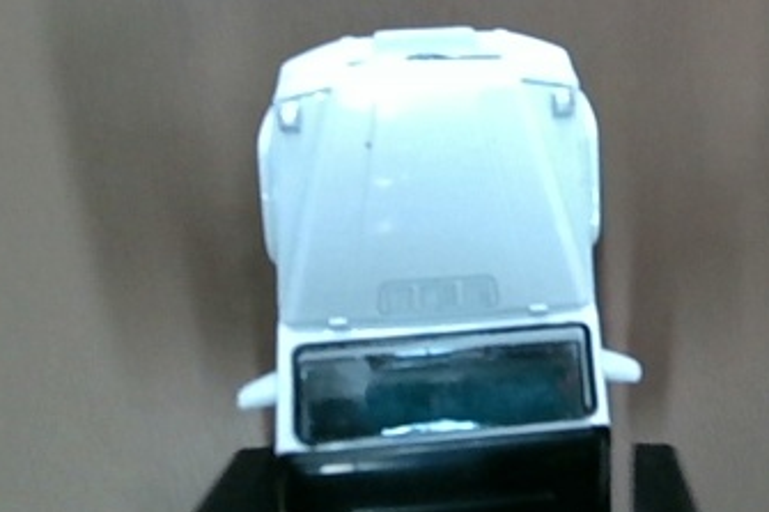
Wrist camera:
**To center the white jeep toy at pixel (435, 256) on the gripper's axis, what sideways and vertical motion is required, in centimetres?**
0.1 cm left and 5.0 cm up, roughly.

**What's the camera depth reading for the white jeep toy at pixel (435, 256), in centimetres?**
12.7 cm, roughly.

